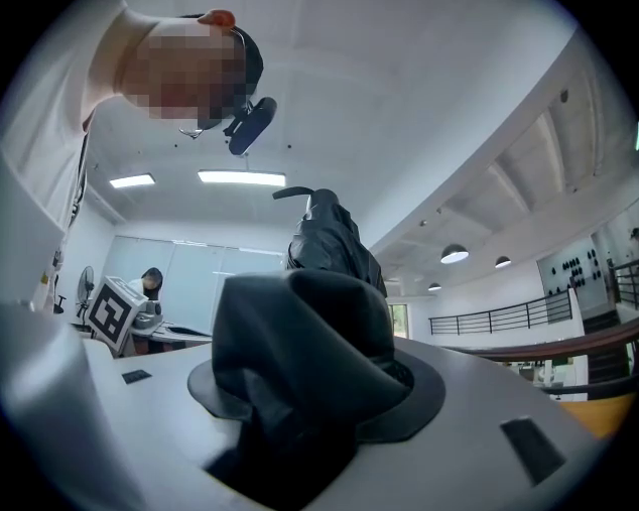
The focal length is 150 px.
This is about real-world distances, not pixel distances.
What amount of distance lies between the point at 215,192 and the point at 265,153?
136.0cm

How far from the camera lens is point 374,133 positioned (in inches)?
68.75

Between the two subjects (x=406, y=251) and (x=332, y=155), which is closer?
(x=332, y=155)

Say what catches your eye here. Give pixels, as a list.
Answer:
- umbrella [329,239]

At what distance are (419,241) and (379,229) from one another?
3324 millimetres

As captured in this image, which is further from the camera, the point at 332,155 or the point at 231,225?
the point at 231,225

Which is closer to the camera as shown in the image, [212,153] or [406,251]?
[212,153]

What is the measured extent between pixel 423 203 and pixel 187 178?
12.450 ft

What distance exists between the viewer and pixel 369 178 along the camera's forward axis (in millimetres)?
1991

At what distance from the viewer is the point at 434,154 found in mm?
905

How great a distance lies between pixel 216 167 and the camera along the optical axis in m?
2.161

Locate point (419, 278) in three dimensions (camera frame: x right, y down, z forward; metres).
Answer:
(3.607, 0.836, 4.871)

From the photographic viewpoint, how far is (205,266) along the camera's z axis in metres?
2.244

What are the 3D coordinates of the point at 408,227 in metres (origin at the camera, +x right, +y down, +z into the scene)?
(0.906, -0.287, 1.405)

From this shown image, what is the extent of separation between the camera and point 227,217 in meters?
2.650

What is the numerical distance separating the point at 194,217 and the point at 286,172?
2.040 metres

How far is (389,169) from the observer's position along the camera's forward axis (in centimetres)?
152.6

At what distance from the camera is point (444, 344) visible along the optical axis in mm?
4759
